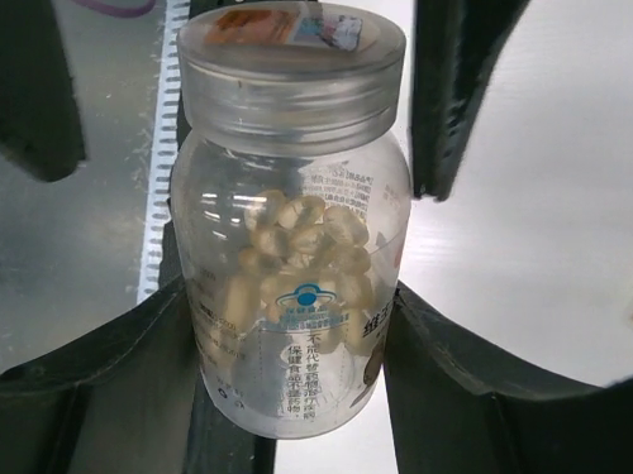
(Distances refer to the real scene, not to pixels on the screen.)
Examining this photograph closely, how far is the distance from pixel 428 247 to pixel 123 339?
0.886 feet

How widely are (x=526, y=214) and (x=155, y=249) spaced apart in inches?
11.57

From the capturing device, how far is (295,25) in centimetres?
8.4

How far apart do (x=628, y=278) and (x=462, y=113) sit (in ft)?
0.90

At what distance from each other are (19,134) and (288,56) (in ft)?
0.20

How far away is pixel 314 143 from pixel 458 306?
0.27m

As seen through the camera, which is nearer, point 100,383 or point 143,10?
point 100,383

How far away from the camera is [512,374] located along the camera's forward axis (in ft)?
0.25

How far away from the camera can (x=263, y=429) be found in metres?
0.12

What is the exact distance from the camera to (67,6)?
1.569 feet

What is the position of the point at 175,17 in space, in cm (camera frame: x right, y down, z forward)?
(-12.4, -19.4, 42.7)

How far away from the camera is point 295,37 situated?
80 mm

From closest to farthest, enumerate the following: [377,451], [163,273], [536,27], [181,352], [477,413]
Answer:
[477,413] < [181,352] < [536,27] < [377,451] < [163,273]

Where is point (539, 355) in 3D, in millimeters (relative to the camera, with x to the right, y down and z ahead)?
(138, 73, 310)

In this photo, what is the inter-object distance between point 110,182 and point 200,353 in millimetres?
368

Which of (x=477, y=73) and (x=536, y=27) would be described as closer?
(x=477, y=73)

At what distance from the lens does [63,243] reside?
1.532 ft

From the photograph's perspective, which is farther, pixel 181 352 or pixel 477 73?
pixel 181 352

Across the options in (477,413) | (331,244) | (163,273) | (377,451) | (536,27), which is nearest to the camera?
(477,413)

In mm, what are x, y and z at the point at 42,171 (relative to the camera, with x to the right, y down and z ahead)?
(-60, -14, 106)

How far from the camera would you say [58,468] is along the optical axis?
0.06 m

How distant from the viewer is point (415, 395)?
99 mm

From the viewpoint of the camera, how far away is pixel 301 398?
0.11 m
